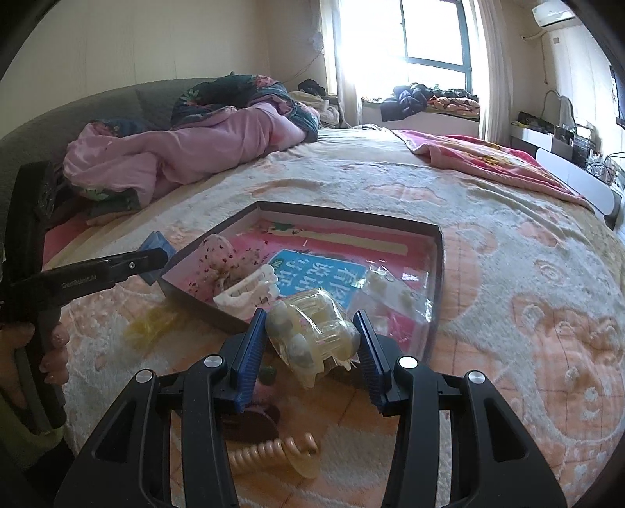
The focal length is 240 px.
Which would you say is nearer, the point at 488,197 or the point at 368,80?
the point at 488,197

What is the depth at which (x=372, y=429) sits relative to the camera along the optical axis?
0.130m

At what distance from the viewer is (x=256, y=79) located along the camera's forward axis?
1.091 meters

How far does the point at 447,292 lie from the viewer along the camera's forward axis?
0.240 metres

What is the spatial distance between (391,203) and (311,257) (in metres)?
0.227

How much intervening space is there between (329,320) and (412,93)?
2905 millimetres

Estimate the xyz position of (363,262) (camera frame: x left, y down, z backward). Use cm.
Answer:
(-6.7, 0.7, -29.3)

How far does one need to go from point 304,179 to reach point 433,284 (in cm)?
42.2

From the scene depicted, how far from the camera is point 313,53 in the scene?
200.0cm

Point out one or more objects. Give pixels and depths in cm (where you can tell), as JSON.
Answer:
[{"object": "spotted pink scrunchie", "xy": [219, 254], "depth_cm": 27.2}, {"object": "brown hair clip", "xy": [252, 424], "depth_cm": 12.5}, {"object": "peach spiral hair tie", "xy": [274, 449]}]

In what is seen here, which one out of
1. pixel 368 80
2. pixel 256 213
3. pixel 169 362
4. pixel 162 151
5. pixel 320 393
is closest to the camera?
pixel 320 393

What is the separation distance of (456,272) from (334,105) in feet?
8.117

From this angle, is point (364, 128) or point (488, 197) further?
point (364, 128)

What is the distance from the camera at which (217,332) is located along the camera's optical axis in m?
0.218

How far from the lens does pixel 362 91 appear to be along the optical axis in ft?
7.407

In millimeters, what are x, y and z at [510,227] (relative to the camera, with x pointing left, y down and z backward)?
(-387, -57, -339)

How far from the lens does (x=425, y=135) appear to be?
1.200 metres

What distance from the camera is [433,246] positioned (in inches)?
11.25
